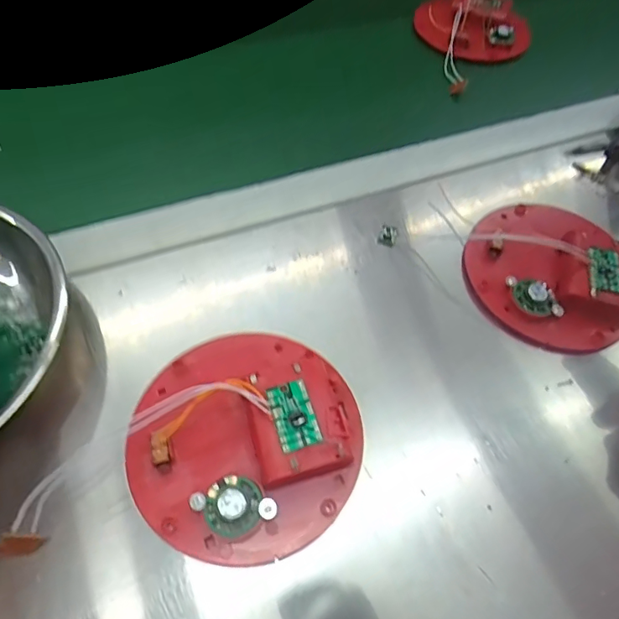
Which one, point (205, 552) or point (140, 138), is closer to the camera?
point (205, 552)

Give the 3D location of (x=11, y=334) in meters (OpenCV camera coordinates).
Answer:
(-0.168, 0.014, 0.283)

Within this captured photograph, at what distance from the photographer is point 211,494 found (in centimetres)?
24.0

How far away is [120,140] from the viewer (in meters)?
0.618

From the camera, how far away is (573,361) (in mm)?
306

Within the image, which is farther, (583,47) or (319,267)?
(583,47)

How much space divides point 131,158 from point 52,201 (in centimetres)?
10.9

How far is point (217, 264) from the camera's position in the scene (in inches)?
13.27

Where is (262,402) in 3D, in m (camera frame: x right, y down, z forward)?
(-0.025, 0.048, 0.256)

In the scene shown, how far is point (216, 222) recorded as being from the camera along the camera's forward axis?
1.176ft

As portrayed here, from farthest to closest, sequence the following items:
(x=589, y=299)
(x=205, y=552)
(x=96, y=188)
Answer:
(x=96, y=188) > (x=589, y=299) > (x=205, y=552)

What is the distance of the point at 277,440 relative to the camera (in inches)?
9.71

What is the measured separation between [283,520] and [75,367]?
18.1 cm

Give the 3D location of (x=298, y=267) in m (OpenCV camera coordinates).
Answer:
(-0.008, -0.028, 0.336)

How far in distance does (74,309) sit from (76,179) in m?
0.346

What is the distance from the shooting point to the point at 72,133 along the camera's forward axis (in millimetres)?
604

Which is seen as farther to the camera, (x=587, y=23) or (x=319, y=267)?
(x=587, y=23)

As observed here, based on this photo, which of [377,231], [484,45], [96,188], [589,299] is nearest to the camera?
[589,299]

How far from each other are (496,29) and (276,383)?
0.483m

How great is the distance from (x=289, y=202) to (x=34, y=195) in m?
0.401

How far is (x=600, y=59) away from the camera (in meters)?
0.530

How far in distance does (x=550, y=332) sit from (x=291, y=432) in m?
0.180

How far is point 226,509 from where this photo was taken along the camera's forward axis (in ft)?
0.770
